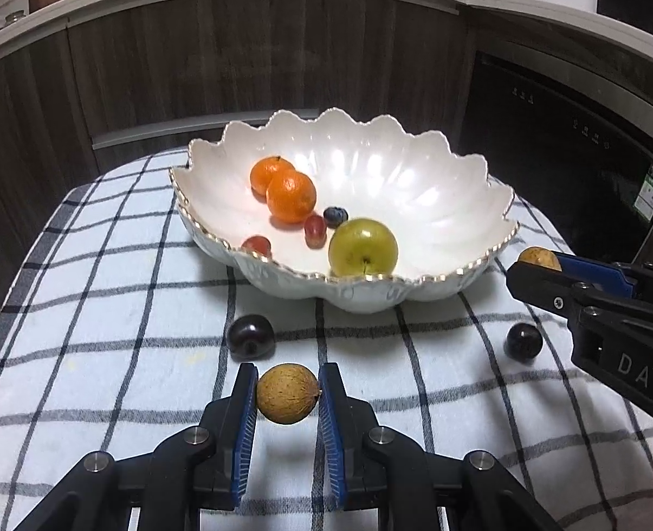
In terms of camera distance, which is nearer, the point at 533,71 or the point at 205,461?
the point at 205,461

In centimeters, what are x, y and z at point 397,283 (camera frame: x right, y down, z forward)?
(3.5, 0.8, 16.0)

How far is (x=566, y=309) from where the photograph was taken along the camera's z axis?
0.359 feet

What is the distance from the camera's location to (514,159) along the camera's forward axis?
0.659m

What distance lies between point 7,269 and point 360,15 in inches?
47.07

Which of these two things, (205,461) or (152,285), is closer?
(205,461)

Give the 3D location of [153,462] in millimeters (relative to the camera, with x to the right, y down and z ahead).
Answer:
(-36, 42, 55)

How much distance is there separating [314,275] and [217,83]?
0.693 m

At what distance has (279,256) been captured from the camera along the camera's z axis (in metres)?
0.257

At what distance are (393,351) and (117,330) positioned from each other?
0.617 ft

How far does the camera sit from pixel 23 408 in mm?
133

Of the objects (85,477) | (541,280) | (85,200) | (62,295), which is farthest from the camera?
(85,200)

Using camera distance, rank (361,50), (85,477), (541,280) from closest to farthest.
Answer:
(85,477), (541,280), (361,50)

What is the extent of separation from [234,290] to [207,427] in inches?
6.51

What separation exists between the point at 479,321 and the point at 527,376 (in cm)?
5.6

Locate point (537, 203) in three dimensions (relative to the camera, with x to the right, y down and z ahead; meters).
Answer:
(0.465, -0.140, 0.615)

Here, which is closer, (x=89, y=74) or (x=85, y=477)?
(x=85, y=477)

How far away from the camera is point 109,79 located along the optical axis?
0.561 meters

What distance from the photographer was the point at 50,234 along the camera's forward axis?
25.8 cm

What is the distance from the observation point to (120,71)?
0.559 m

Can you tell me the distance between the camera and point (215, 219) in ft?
0.841

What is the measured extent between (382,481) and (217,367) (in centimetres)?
14.9

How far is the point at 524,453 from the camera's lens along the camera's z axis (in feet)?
0.495
